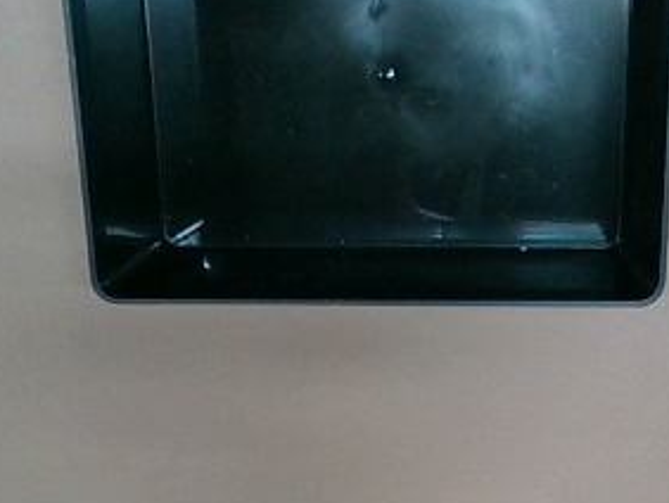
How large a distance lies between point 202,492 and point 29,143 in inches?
10.52

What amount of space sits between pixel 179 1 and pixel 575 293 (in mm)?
304

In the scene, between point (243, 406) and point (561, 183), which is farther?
point (243, 406)

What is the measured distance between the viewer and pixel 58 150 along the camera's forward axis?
2.064 feet

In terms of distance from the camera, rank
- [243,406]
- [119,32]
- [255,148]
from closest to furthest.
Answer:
1. [119,32]
2. [255,148]
3. [243,406]

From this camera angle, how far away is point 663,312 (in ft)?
1.91

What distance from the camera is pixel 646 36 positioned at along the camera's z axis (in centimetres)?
52.1

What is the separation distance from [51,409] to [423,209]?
30.2 cm

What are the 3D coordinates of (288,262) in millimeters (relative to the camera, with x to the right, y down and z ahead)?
(-28, 7, 603)

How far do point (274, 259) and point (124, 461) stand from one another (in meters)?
0.20

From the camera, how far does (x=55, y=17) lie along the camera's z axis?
23.97 inches

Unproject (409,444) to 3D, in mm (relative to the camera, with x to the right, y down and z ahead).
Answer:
(53, 135, 634)

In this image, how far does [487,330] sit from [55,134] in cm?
31.1

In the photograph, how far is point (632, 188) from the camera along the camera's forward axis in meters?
0.56

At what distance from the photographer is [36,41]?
61.5cm

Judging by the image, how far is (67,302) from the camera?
652mm

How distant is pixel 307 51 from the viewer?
0.59m

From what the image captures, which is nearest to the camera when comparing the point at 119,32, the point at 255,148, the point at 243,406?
the point at 119,32

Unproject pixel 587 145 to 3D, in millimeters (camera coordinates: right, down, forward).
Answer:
(160, -67, 570)

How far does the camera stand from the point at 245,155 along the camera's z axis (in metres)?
0.61

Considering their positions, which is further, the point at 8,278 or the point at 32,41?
the point at 8,278

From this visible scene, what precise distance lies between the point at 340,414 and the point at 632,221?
0.779 ft

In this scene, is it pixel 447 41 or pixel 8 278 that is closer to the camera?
pixel 447 41
